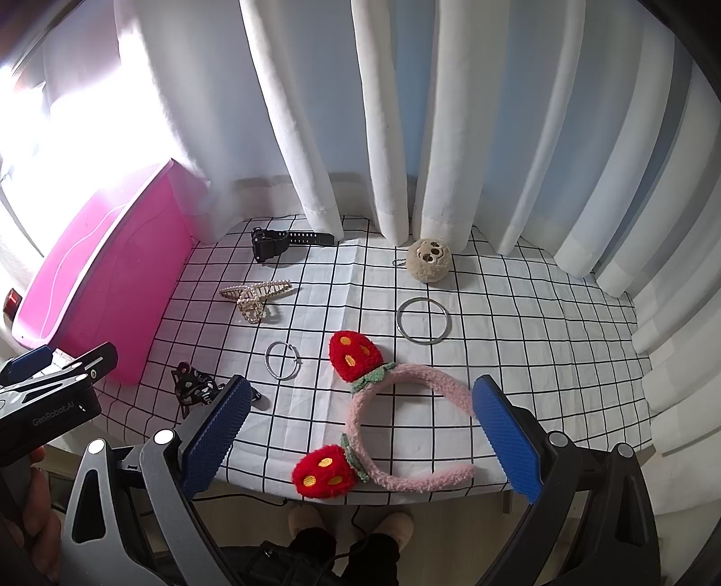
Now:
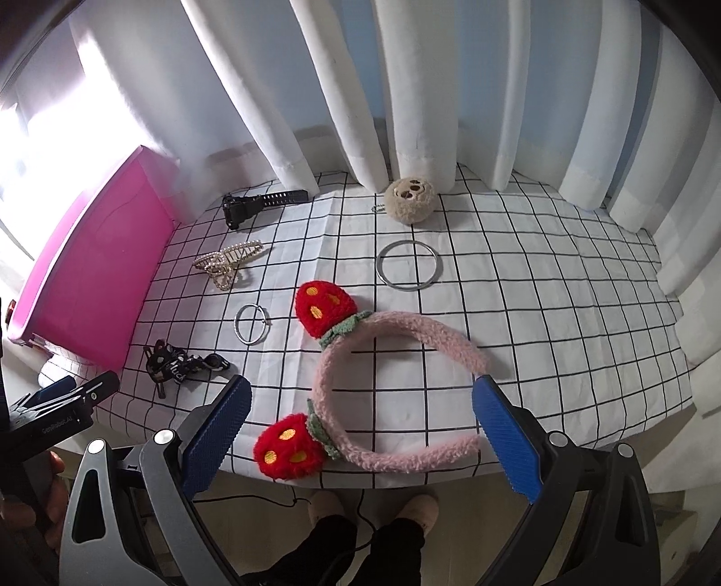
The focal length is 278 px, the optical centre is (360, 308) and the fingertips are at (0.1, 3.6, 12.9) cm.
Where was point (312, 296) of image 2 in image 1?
[346, 345]
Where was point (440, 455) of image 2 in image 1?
[445, 479]
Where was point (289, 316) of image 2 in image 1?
[318, 357]
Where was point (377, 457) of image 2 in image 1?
[398, 480]
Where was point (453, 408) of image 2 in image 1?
[454, 442]
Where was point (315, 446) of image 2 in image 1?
[350, 472]
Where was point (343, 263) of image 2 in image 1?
[367, 313]
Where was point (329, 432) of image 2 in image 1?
[361, 461]
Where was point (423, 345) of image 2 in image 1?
[433, 392]
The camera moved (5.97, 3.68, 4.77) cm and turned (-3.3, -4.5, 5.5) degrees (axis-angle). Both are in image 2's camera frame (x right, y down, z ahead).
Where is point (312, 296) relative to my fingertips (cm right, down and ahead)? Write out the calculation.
In image 1: (346, 345)
Lens distortion: small
Corrected for the turn = (346, 345) rotated by (3.3, 4.5, -5.5) degrees = (371, 329)
Parallax in x = 371 - 312 = 59 px
Pixels from centre = 371 - 360 = 11 px
Depth = (focal length * move right - pixels from centre * move ahead) / parallax = (278 * 5.97 - 11 * 4.77) / 59 = (1659.66 - 52.47) / 59 = 1607.19 / 59 = 27.2 cm
Right of the camera = (x - centre x) * depth / focal length = (312 - 360) * 27.2 / 278 = -4.7 cm
Down from the camera = (y - centre y) * depth / focal length = (296 - 308) * 27.2 / 278 = -1.2 cm
Offset = (right, down, depth) - fingertips = (-4.7, -1.2, 27.2) - (0.1, 3.6, 12.9) = (-4.8, -4.8, 14.3) cm
Is that point where the fingertips would close? no
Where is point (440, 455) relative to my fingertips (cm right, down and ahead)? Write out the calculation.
In image 1: (445, 479)
Lens distortion: too large to triangulate
Estimated depth ≈ 19.1 cm
Right of the camera ≈ 6.3 cm
Down from the camera ≈ 11.7 cm
Offset = (right, down, depth) - fingertips = (6.3, 11.7, 19.1) - (0.1, 3.6, 12.9) = (6.2, 8.1, 6.2) cm
Is that point where the fingertips would close? no
